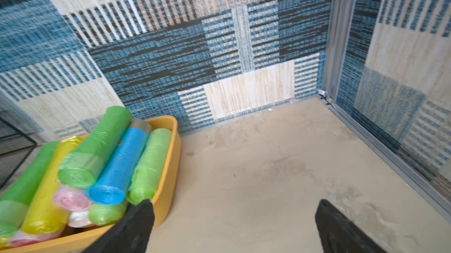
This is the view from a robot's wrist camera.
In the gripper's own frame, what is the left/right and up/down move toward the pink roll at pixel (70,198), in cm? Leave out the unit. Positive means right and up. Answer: -24.1, -11.9
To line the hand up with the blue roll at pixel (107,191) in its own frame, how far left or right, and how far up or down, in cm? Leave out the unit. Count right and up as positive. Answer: -18.9, -11.4
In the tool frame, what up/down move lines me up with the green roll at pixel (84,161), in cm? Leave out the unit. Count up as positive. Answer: -6.7
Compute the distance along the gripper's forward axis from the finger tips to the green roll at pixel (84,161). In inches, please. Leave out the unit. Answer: 4.7
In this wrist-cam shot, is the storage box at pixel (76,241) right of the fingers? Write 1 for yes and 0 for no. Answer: 0
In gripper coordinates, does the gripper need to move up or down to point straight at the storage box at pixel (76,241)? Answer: down
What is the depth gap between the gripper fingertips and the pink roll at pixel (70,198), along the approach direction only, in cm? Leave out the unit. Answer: 10.3
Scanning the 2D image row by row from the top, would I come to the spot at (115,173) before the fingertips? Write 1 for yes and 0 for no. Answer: 1
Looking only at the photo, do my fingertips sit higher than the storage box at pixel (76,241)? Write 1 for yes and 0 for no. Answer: 1
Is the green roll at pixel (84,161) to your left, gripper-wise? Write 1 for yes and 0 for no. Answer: 1
